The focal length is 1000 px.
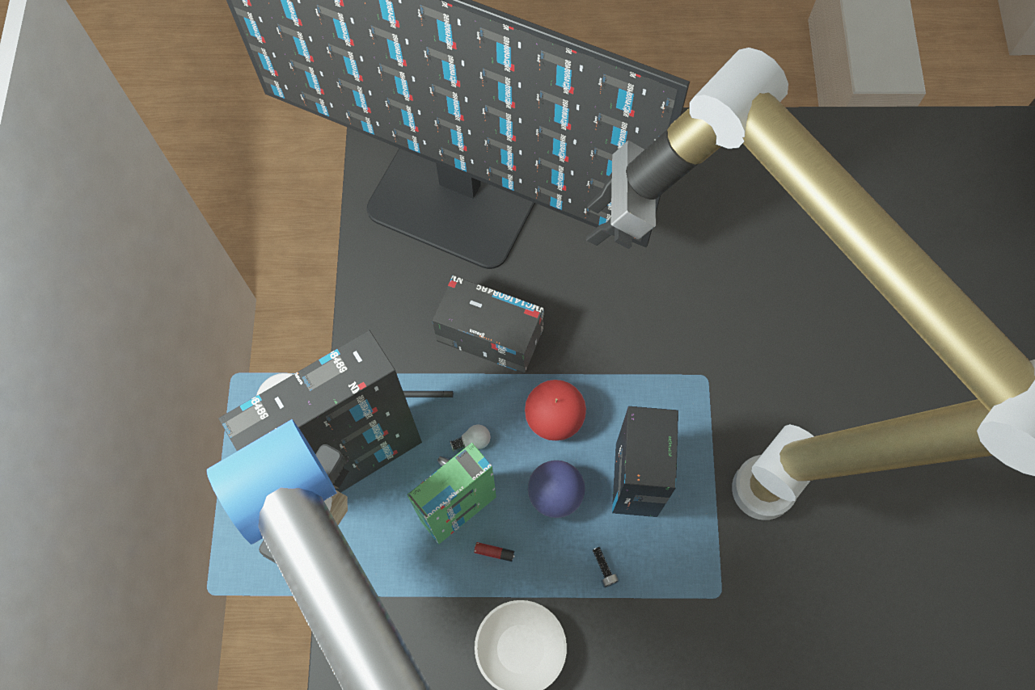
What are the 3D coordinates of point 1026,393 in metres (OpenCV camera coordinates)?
(0.376, 0.036, 0.741)

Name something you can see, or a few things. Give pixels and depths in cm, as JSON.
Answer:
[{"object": "ball", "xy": [556, 489], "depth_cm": 123.7}]

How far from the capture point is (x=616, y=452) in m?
1.302

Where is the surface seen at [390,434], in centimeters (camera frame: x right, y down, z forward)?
(-15.6, 10.9, 122.6)

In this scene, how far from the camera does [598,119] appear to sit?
43.80 inches

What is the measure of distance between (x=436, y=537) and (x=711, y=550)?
352 mm

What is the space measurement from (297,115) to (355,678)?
1886 millimetres

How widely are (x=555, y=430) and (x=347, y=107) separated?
1.692ft

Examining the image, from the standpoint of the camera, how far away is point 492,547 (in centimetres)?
127.1

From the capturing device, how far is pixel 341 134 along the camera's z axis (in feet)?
7.818

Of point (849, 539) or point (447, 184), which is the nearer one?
point (849, 539)

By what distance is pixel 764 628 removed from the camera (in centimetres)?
124.7

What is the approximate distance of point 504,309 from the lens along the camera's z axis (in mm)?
1316

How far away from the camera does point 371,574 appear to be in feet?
4.176

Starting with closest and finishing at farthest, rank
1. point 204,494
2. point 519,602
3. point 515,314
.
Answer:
1. point 519,602
2. point 515,314
3. point 204,494

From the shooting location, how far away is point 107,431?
1.437 meters

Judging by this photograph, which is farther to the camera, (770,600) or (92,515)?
(92,515)

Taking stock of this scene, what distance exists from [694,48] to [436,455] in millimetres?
1531
